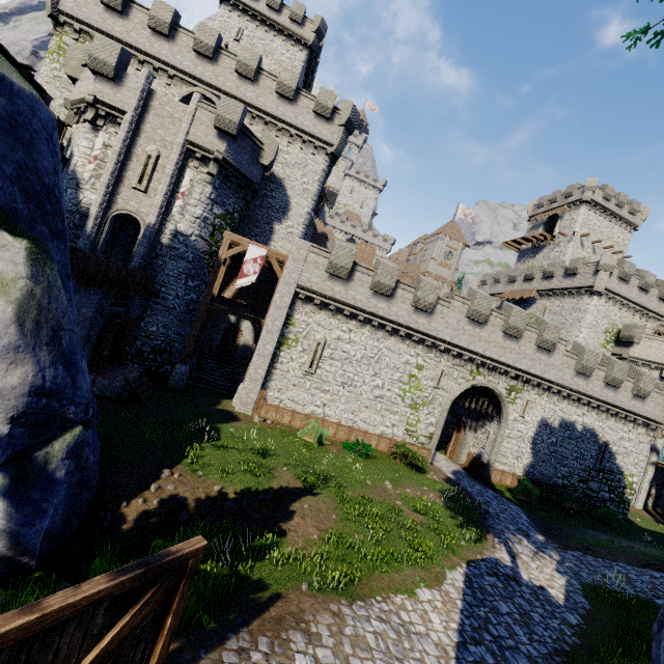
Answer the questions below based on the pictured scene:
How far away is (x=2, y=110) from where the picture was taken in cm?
806

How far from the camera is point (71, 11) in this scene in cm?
2164

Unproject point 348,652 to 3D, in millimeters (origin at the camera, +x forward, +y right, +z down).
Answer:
(6289, 305, 6063)

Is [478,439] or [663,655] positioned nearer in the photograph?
[663,655]

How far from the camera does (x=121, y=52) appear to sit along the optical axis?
60.8ft

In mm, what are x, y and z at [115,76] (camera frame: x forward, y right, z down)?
(18734, -12207, -14431)

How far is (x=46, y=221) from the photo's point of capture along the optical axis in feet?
29.8

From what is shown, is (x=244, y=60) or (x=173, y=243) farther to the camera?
(x=244, y=60)

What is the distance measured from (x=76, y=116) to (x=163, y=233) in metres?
8.70

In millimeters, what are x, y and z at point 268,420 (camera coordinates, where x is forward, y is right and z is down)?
(19438, -3736, 5193)

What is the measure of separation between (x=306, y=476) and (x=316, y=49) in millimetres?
46712

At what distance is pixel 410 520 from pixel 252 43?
46.3 metres

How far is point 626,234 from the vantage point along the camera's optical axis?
160 feet

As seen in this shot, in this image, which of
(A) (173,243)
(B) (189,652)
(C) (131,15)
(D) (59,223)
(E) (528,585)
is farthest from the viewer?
(C) (131,15)

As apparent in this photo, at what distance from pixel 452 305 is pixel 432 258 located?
155ft

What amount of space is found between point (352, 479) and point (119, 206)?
2018 cm

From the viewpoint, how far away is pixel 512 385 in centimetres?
2412

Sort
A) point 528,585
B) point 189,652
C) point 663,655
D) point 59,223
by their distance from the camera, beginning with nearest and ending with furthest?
point 189,652, point 663,655, point 59,223, point 528,585

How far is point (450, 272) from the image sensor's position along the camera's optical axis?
6662cm

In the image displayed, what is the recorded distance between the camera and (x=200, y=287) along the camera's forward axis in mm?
22281

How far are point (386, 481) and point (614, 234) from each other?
54021 millimetres

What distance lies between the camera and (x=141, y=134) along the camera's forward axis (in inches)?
776

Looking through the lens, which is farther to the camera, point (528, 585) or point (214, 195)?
point (214, 195)
